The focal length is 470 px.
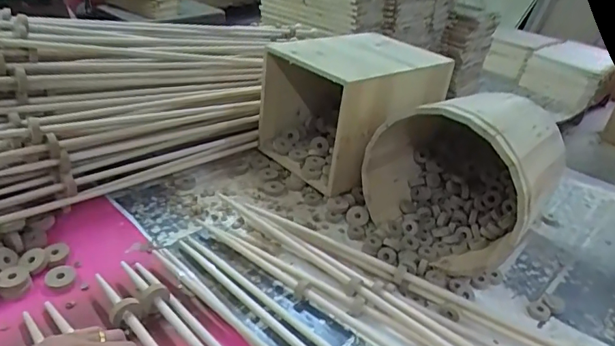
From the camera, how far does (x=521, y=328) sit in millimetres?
574

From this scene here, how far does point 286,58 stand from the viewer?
0.735 meters

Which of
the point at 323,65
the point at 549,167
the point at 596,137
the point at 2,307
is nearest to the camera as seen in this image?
the point at 2,307

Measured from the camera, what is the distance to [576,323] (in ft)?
1.924

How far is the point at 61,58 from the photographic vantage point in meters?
0.699

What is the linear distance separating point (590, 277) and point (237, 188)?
54.8 cm

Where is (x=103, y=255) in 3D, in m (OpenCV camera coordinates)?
(-0.277, 0.112, 0.635)

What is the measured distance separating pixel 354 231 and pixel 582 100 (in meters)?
2.067

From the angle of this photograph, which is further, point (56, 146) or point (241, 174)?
point (241, 174)

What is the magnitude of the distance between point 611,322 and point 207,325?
501 mm

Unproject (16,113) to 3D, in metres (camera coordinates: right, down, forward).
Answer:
(-0.395, -0.081, 0.635)

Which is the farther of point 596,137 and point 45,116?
point 596,137

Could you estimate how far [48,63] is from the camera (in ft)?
2.267

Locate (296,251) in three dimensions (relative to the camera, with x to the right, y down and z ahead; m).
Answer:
(-0.016, 0.111, 0.657)

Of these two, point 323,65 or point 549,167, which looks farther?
point 323,65

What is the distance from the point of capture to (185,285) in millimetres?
580

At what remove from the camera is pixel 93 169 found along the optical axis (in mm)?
686

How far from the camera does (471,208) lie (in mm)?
697

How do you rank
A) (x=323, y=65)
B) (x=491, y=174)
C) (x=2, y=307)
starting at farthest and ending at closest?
(x=323, y=65), (x=491, y=174), (x=2, y=307)

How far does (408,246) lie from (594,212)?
38.5cm

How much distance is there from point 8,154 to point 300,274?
1.322ft

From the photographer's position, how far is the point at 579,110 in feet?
7.427

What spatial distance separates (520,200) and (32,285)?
587 mm
